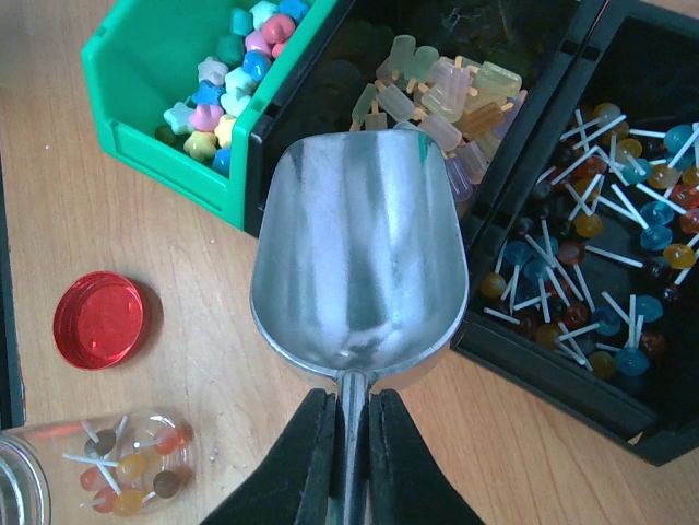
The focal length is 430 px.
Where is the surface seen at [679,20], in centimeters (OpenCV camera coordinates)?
(14.7, -10.7, 18.9)

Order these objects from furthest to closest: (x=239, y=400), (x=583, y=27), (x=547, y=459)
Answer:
(x=239, y=400) > (x=547, y=459) > (x=583, y=27)

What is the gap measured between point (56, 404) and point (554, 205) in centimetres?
33.8

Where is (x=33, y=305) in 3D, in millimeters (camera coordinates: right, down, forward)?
(-224, 31, 300)

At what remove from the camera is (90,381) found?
28.0 centimetres

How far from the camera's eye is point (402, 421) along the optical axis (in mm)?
74

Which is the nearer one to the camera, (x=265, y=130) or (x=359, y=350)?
(x=359, y=350)

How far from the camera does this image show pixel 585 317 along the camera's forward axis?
226 millimetres

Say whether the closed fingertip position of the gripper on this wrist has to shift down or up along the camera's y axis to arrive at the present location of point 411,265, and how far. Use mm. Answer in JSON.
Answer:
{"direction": "up", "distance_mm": 33}

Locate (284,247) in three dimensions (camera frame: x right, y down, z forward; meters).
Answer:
(-0.019, -0.004, 0.123)

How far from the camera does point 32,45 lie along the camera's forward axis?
1.158 ft

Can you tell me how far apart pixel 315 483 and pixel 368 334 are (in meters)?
0.052

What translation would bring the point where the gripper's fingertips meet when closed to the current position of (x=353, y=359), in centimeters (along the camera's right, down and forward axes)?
(0.0, -1.0, 0.9)

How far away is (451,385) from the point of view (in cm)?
24.4

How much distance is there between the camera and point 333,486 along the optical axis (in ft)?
0.250

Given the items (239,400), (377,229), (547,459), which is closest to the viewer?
(377,229)

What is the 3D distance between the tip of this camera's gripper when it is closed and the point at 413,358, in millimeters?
18

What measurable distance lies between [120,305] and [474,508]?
0.251 metres

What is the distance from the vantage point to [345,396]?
3.44 inches

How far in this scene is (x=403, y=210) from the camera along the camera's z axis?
0.422 feet

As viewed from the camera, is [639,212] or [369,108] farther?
[369,108]

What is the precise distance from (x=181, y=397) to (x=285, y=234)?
192mm

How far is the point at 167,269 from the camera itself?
11.38 inches

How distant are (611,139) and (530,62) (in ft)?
0.209

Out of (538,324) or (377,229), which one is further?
(538,324)

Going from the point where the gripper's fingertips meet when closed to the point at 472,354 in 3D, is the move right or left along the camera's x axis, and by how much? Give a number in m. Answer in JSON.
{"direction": "right", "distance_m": 0.059}

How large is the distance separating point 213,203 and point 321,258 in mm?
157
